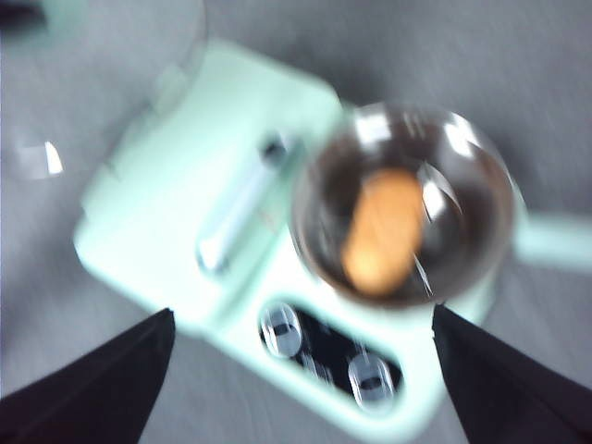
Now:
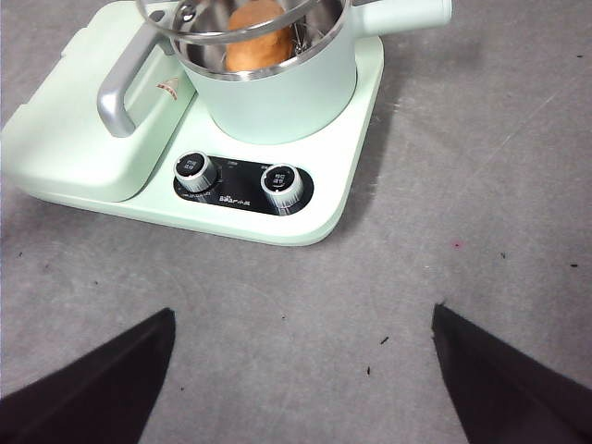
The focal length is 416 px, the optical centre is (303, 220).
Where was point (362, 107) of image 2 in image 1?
[475, 300]
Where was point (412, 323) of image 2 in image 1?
out of view
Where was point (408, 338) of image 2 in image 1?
out of view
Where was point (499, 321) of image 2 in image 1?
out of view
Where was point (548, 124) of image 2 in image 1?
out of view
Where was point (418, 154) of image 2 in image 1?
[517, 338]
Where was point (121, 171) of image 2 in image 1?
[209, 318]
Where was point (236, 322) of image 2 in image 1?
out of view
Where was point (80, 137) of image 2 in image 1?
[168, 257]
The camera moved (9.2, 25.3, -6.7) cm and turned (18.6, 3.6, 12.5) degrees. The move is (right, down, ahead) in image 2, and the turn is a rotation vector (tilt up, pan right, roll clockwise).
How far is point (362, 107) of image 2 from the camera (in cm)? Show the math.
In image 1: (475, 300)
Lens distortion: small
With the camera's turn undone = (475, 300) rotated by (-18.6, -3.6, -12.5) degrees = (491, 407)
Parallax in y = 407 - 107 = 300 px
Pixels from centre = 407 - 220 = 187 px
Depth = (focal length * move down - pixels from centre * move ahead) / parallax = (416 * 25.3 - 187 * (-6.7)) / 300 = (10524.8 - (-1252.9)) / 300 = 11777.7 / 300 = 39.3 cm
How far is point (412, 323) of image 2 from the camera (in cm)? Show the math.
In image 1: out of view, so can't triangulate
Depth by eye ~ 34.1 cm
